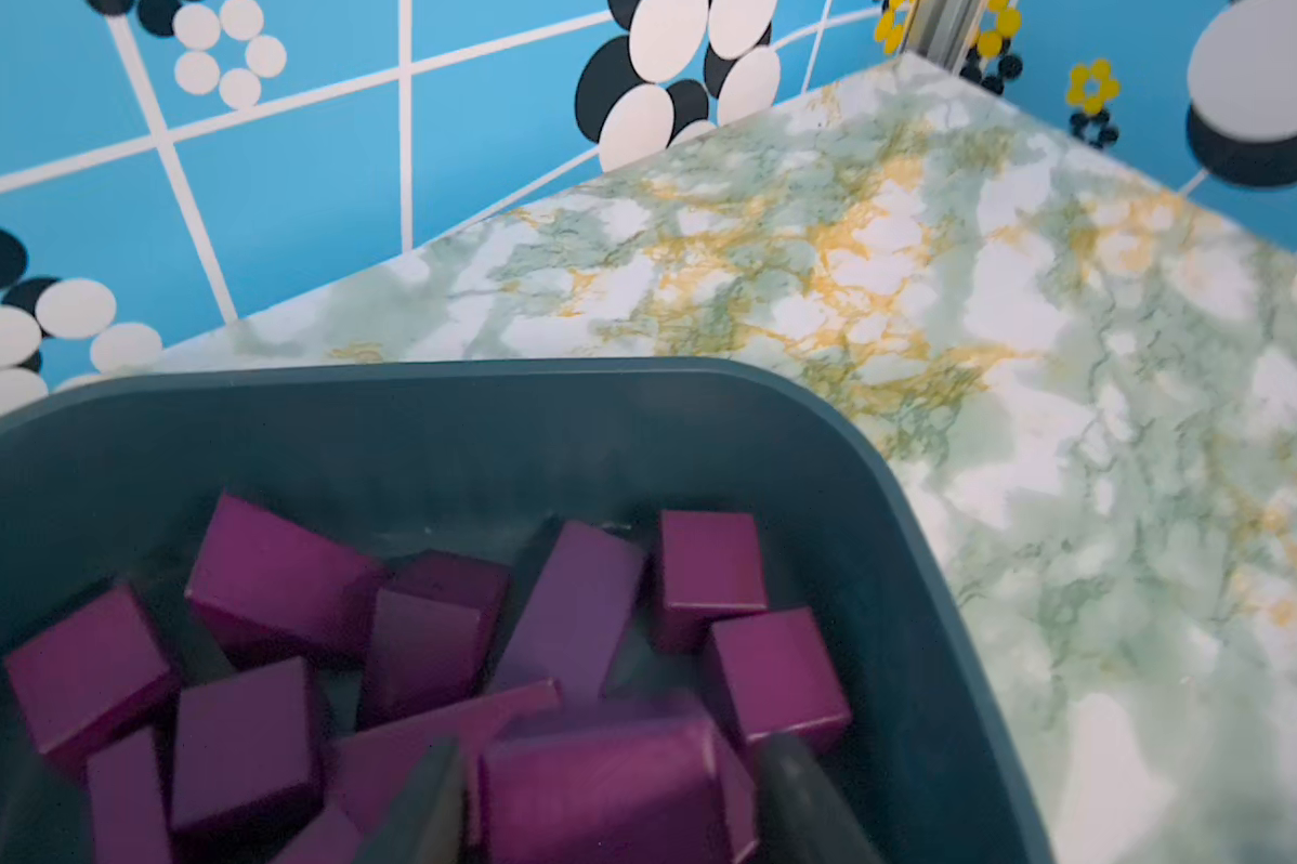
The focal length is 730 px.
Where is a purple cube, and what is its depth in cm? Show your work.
Pixel: (90, 677)
Edges: (54, 623), (123, 731)
Apparent size = √((123 − 54)² + (731 − 623)²) = 128 px
Actual size ≈ 3.1 cm
Distance from the camera = focal length × actual size ÷ apparent size = 730 × 3.1 ÷ 128 = 17.7 cm
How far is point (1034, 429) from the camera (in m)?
0.294
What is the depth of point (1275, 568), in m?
0.260
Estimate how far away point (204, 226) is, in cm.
28.9
